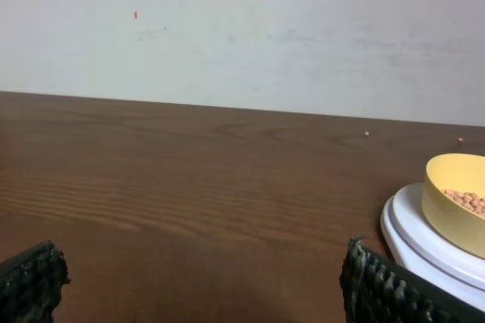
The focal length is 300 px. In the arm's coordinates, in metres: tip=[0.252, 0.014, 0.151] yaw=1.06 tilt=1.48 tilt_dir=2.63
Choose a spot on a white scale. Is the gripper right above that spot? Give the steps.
White scale: pixel (462, 273)
Where the gripper would land: below the image
Offset right in the image: about 0.221 m
Offset up in the image: about 0.101 m
Image right, in the arm's axes = (cos(yaw), sin(yaw)) = (cos(1.06), sin(1.06)) = (0.489, 0.872)
Image up, in the arm's axes = (-sin(yaw), cos(yaw)) = (-0.872, 0.489)
Move = offset right * image right + offset up * image up = 0.221 * (0.489, 0.872) + 0.101 * (-0.872, 0.489) = (0.020, 0.242) m
Target = tip + move = (0.252, 0.014) + (0.020, 0.242) = (0.272, 0.256) m
Length of the move = sqrt(0.020^2 + 0.242^2) = 0.243 m
Lined up (within 0.02 m)? 0.243 >= 0.02, so no
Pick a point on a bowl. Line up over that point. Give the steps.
Bowl: pixel (462, 173)
Where the gripper would land: below the image
Offset right in the image: about 0.272 m
Offset up in the image: about 0.195 m
Image right, in the arm's axes = (cos(yaw), sin(yaw)) = (cos(1.06), sin(1.06)) = (0.489, 0.872)
Image up, in the arm's axes = (-sin(yaw), cos(yaw)) = (-0.872, 0.489)
Move = offset right * image right + offset up * image up = 0.272 * (0.489, 0.872) + 0.195 * (-0.872, 0.489) = (-0.037, 0.333) m
Target = tip + move = (0.252, 0.014) + (-0.037, 0.333) = (0.215, 0.347) m
Length of the move = sqrt((-0.037)^2 + 0.333^2) = 0.335 m
Lined up already (within 0.02 m)? 0.335 >= 0.02, so no
